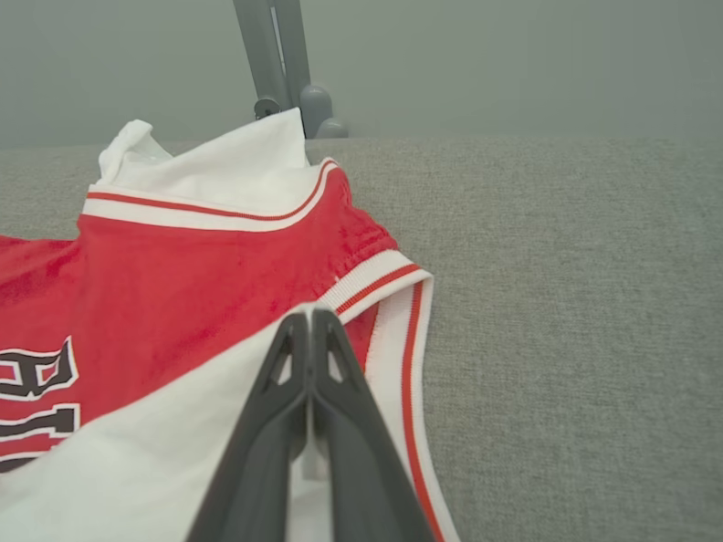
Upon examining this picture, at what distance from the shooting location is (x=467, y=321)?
19.2cm

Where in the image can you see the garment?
(120,473)

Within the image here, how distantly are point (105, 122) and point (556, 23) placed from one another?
0.548m

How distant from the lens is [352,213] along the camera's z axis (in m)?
0.210

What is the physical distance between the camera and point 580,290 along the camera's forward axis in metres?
0.202

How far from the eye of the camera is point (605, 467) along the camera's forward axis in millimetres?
156

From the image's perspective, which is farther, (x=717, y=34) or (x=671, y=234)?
(x=717, y=34)

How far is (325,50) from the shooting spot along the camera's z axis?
504 millimetres

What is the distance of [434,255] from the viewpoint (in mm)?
214

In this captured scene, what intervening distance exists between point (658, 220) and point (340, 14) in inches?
14.89

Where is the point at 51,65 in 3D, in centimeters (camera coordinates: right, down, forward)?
(-38.1, -25.7, 50.6)

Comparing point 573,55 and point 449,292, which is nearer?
point 449,292

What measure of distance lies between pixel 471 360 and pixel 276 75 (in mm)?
452

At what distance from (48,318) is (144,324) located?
5.5cm

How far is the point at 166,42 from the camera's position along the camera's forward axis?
488 millimetres

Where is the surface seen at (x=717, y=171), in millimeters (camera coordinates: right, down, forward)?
(183, -51, 257)

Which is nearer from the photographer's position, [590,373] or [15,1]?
[590,373]

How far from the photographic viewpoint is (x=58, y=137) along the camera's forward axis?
595 mm
